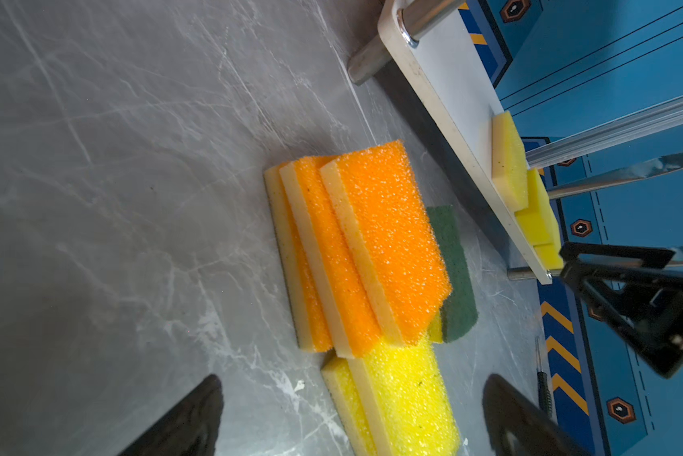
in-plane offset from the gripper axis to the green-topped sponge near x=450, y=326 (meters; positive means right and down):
+0.086, +0.081
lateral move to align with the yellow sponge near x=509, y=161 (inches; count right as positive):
+7.8
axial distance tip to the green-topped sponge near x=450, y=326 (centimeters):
11.4
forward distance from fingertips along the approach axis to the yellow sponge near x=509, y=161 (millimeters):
276
